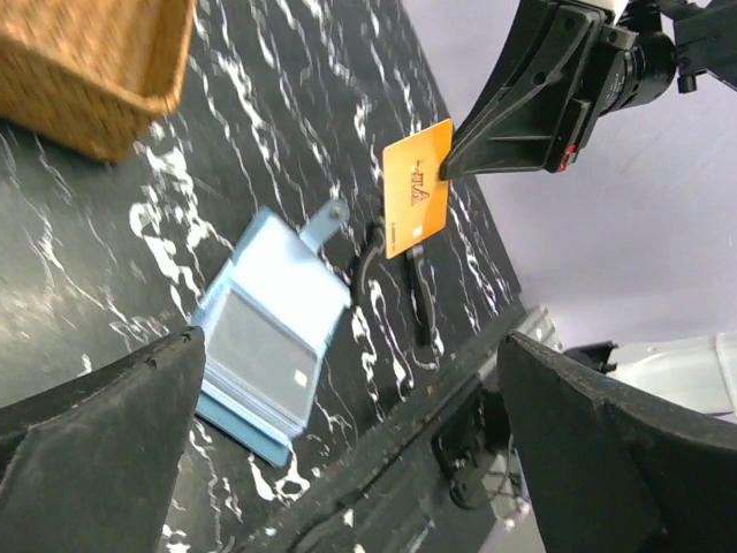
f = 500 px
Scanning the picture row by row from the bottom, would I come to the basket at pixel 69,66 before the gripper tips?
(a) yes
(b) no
b
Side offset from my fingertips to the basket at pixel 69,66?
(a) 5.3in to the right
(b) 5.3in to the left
b
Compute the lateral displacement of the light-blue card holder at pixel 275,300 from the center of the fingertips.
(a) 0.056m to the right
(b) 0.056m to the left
b
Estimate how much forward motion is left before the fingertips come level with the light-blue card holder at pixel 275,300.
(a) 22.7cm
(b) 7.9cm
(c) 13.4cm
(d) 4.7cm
c
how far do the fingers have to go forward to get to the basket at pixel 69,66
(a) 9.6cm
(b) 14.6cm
b
